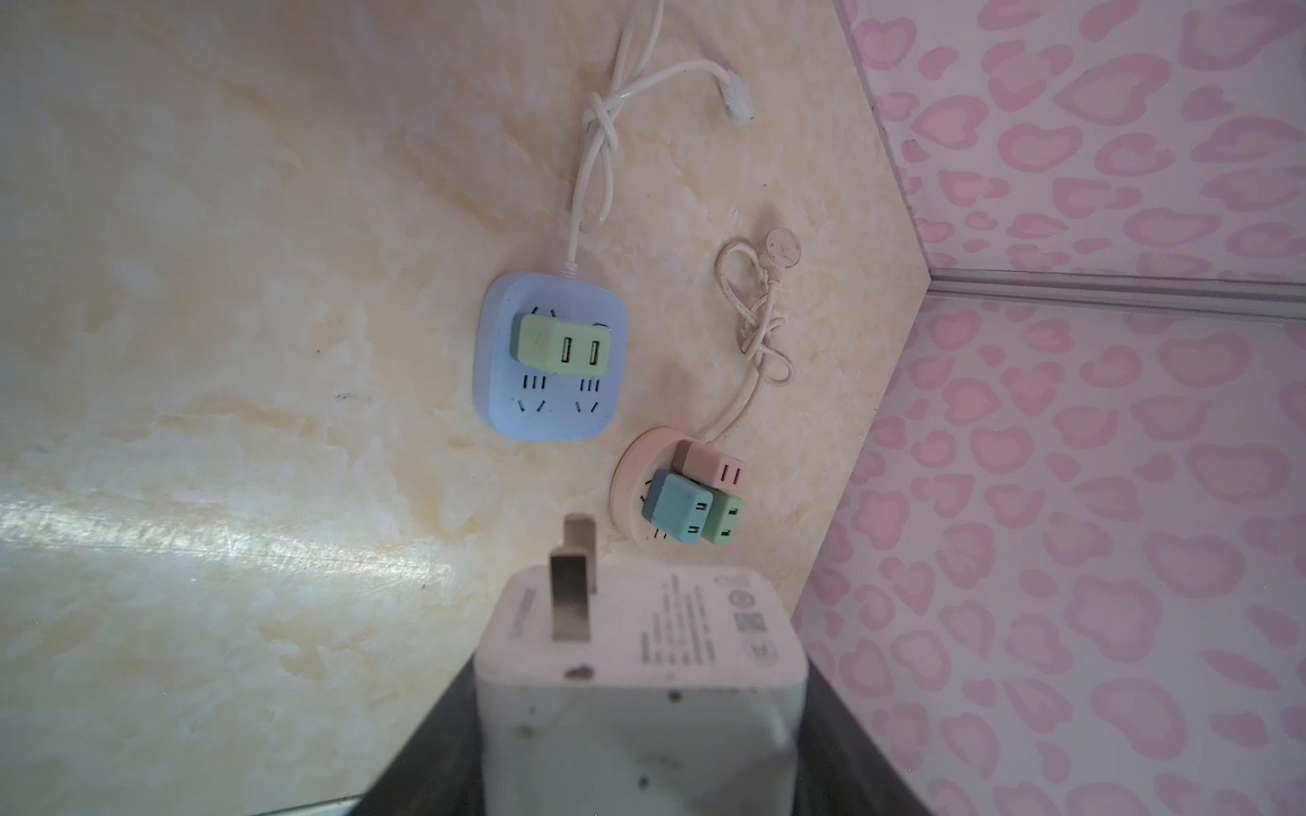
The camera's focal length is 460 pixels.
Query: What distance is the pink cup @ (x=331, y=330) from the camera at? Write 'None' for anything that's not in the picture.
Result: None
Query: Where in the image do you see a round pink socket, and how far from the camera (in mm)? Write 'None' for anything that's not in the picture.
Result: (x=630, y=473), 375 millimeters
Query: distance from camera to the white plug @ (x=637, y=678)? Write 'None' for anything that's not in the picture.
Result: 72 millimeters
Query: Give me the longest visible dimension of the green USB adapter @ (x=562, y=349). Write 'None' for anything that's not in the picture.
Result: 53 millimeters
